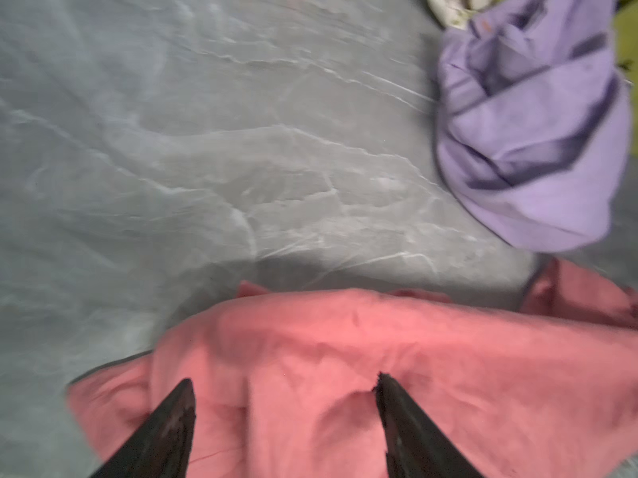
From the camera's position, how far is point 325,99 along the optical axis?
0.31 metres

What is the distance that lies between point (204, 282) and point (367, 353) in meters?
0.15

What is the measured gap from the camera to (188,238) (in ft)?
0.76

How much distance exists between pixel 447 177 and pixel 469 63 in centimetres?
12.9

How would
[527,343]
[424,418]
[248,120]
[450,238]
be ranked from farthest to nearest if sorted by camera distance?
1. [450,238]
2. [248,120]
3. [527,343]
4. [424,418]

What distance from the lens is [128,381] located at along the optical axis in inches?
7.48

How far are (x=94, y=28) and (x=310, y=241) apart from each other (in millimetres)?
305

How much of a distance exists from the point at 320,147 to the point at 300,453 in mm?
253

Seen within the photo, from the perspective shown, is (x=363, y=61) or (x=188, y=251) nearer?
(x=188, y=251)

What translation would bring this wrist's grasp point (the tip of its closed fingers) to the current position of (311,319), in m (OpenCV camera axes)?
(0.004, 0.002, 0.098)

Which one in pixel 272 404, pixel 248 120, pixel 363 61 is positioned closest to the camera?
pixel 272 404

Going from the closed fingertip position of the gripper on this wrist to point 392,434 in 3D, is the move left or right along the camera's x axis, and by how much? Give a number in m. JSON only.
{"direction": "right", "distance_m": 0.034}

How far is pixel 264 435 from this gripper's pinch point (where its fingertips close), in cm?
9.9

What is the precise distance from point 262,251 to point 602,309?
0.34 metres

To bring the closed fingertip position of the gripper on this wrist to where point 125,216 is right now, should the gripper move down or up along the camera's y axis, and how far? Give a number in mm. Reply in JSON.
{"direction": "up", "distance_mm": 71}

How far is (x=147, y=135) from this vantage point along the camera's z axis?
0.24 m

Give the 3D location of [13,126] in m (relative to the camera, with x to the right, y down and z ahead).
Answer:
(-0.275, -0.096, 0.213)

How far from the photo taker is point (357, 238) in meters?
0.28

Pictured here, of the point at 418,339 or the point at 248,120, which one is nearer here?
the point at 418,339

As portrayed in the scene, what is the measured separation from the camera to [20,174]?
0.676ft

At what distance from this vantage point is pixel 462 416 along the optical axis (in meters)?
0.21

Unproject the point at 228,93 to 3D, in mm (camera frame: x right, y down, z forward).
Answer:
(-98, -146, 278)

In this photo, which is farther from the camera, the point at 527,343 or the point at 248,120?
the point at 248,120

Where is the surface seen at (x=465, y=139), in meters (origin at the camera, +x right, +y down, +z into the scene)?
(0.148, -0.095, 0.293)

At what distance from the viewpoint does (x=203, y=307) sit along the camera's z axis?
0.22 m

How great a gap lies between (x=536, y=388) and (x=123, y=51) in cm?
47.7

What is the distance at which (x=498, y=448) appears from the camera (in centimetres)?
20.8
